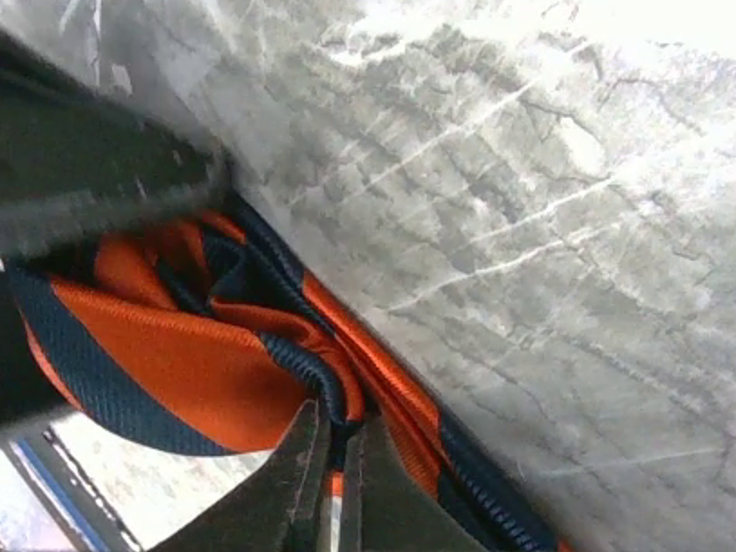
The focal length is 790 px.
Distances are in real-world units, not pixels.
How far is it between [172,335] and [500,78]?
0.235 ft

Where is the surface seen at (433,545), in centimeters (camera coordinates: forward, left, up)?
(7.9, -0.7, -2.8)

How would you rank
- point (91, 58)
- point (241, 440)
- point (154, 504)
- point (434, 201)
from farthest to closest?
1. point (154, 504)
2. point (91, 58)
3. point (241, 440)
4. point (434, 201)

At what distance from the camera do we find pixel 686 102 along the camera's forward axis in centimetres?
8.1

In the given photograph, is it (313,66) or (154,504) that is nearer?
(313,66)

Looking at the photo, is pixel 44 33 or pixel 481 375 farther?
pixel 44 33

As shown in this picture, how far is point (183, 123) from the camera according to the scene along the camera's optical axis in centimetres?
15.5

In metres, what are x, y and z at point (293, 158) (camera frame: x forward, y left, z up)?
(0.134, 0.013, 0.020)

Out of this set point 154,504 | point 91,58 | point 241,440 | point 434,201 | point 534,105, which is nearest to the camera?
point 534,105

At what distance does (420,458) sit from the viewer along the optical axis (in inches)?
5.33

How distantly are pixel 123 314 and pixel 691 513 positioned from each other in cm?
9.5

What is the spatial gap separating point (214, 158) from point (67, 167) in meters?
0.025

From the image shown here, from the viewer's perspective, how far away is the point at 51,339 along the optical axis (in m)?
0.136

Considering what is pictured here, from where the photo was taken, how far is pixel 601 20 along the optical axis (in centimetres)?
8.4

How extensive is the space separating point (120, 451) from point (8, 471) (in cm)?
24.5

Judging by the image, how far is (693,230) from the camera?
0.087m

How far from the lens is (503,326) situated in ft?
0.381

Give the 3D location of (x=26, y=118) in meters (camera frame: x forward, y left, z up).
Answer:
(0.132, 0.057, 0.026)

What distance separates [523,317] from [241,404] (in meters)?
0.056

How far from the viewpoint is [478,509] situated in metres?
0.129

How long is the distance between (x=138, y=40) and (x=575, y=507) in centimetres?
11.6

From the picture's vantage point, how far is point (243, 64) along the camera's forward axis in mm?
133
